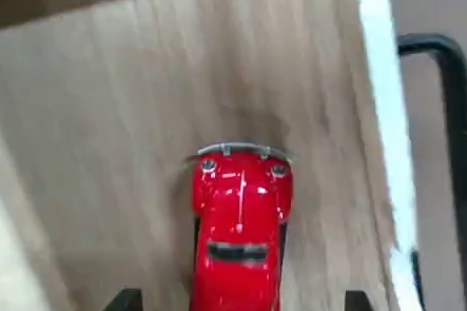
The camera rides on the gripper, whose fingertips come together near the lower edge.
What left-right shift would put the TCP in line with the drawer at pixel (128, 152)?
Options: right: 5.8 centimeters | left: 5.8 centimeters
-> left: 5.8 centimeters
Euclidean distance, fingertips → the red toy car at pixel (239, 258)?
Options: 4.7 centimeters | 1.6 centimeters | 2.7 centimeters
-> 1.6 centimeters
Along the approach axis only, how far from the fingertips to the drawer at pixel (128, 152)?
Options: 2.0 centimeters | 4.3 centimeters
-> 4.3 centimeters
